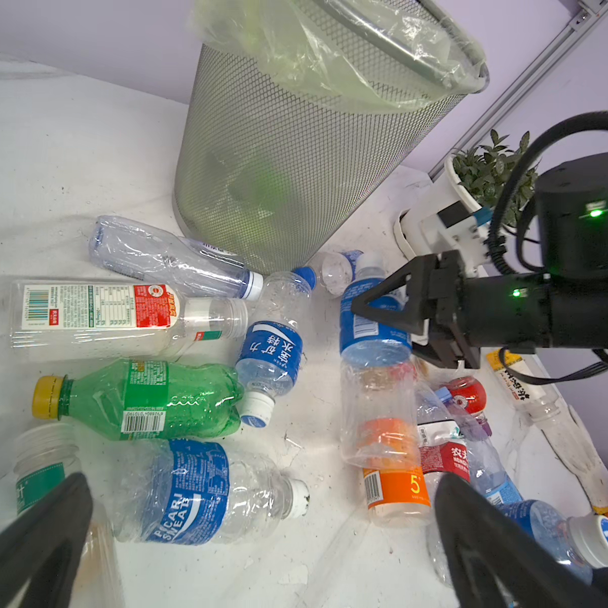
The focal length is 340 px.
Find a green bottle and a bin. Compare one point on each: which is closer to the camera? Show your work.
Green bottle: pixel (147, 401), depth ≈ 26.4 cm
Bin: pixel (294, 158), depth ≈ 30.0 cm
Comparison: 26.4 < 30.0
Closer: green bottle
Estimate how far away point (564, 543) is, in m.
0.273
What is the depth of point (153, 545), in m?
0.269
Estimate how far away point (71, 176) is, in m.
0.409
